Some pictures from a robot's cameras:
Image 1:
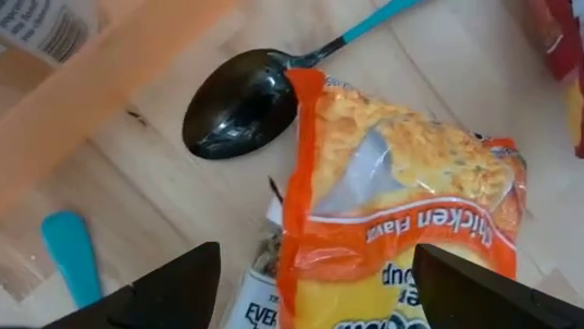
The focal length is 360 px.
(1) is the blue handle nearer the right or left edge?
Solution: left
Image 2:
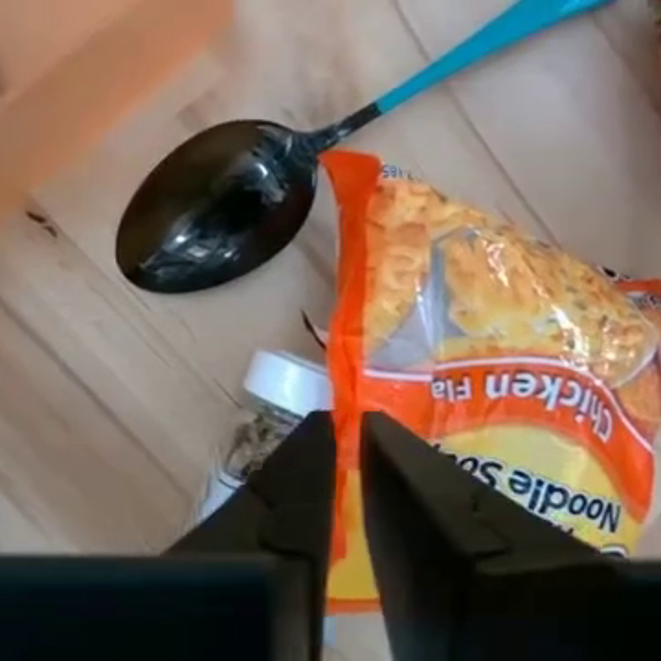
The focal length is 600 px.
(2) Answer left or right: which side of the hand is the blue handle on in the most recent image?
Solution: right
